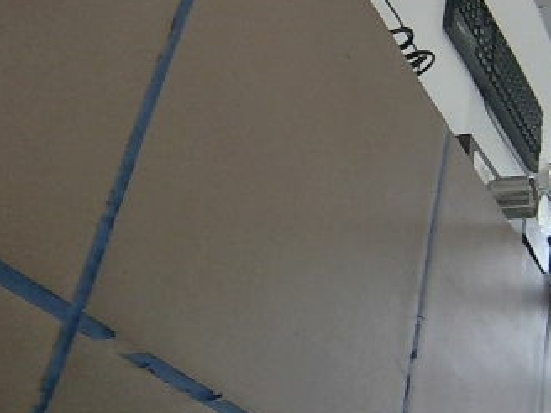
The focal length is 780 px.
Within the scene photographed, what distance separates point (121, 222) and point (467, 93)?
851 mm

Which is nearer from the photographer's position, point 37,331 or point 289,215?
point 37,331

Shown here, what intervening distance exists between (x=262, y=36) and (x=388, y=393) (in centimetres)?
33.8

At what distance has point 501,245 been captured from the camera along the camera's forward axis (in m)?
1.001

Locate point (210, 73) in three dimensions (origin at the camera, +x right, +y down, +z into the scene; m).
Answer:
(-0.042, -0.088, 0.510)

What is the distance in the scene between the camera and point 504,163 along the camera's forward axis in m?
1.306

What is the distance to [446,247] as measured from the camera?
840 mm

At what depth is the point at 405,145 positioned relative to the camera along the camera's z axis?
0.766m

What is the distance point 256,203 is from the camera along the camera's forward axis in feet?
1.788

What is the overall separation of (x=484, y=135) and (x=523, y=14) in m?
0.384

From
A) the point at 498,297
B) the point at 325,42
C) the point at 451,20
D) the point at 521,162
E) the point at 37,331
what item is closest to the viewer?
the point at 37,331

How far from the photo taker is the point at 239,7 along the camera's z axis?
542 mm

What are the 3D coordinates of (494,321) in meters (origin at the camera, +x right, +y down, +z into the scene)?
(0.264, 0.138, 0.954)

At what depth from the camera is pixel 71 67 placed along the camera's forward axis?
1.344 ft

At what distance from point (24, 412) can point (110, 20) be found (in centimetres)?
21.4

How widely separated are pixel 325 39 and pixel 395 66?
13.9cm

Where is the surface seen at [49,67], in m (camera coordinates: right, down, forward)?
(-0.116, -0.071, 0.397)

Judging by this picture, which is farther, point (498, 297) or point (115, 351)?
point (498, 297)

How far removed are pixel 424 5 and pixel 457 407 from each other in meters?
0.533

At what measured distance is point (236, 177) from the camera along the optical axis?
0.527 meters

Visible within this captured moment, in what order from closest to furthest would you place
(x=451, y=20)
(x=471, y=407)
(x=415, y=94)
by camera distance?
(x=415, y=94) → (x=471, y=407) → (x=451, y=20)

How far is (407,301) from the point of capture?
747 millimetres

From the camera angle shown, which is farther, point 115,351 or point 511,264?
point 511,264
